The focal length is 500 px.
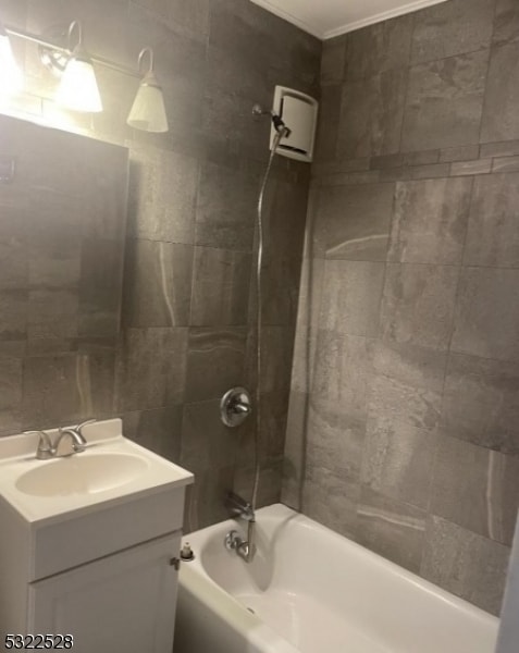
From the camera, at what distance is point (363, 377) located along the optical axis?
2145 millimetres

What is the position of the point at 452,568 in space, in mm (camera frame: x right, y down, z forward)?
(727, 914, 1885)

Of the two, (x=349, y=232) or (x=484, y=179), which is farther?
(x=349, y=232)

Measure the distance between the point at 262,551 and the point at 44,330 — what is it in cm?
140

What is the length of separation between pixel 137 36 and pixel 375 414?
1.67 m

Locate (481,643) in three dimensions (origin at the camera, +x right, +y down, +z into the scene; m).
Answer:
(0.78, 1.12, 1.75)

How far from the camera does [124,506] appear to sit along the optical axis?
53.1 inches

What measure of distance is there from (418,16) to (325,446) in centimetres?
182

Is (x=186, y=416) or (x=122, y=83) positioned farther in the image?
(x=186, y=416)

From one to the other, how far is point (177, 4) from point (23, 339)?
1.27 meters

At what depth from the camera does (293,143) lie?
2.16 meters

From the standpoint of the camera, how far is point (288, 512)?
241 cm

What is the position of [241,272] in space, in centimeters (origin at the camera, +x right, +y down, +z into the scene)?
(-8, -23, 209)

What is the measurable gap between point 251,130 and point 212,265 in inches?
22.8

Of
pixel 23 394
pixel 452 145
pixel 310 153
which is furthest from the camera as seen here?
pixel 310 153

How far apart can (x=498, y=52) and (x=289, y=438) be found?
1.79 metres

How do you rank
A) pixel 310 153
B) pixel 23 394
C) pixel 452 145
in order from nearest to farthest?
pixel 23 394 < pixel 452 145 < pixel 310 153

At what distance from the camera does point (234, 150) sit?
6.53 feet

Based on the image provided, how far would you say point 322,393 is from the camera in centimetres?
230

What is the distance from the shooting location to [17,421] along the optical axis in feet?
5.11

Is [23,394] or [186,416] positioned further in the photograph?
[186,416]

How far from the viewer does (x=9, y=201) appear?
1438 millimetres

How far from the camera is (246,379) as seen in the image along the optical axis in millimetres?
2207
